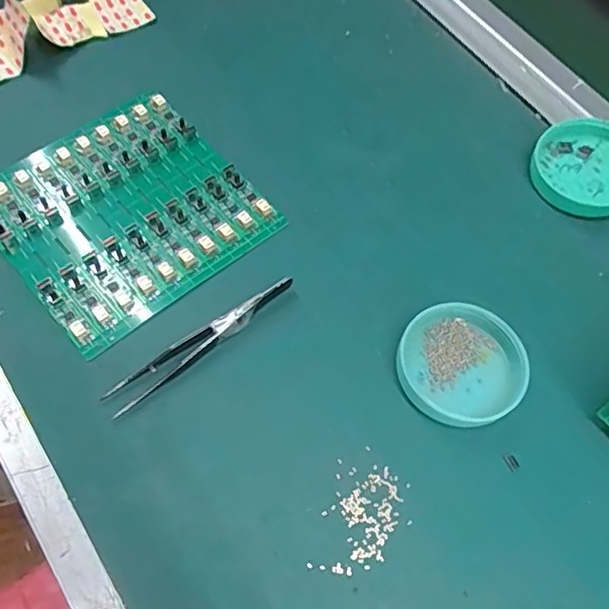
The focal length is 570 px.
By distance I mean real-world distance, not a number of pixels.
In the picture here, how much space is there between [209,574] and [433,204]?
24.9 cm

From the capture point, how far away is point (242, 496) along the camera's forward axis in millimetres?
266

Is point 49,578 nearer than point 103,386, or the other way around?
point 103,386

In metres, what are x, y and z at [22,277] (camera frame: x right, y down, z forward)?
(-0.155, -0.015, 0.307)

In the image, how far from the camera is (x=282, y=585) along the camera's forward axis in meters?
0.247

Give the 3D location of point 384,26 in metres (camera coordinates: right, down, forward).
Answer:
(0.057, -0.202, 0.441)

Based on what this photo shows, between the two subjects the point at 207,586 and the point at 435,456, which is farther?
the point at 435,456

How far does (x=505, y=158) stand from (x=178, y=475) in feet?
0.939

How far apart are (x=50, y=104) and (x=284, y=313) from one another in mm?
240

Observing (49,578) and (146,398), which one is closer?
(146,398)

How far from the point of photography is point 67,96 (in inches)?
15.99

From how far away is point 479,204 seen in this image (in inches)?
14.52

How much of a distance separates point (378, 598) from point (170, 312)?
177mm

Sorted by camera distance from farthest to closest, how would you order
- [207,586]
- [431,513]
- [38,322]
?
1. [38,322]
2. [431,513]
3. [207,586]

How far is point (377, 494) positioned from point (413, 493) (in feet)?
0.057

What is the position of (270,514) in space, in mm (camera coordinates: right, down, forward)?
(-16, 99, 263)

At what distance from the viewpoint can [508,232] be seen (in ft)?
1.178

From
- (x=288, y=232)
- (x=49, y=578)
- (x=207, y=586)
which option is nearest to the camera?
(x=207, y=586)

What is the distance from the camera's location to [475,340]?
0.315 m

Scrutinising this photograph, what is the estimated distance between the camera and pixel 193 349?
294 millimetres

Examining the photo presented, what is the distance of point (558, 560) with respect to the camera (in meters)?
0.267

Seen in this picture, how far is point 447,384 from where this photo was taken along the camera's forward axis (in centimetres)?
30.2

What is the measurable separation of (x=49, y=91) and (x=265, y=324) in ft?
0.782
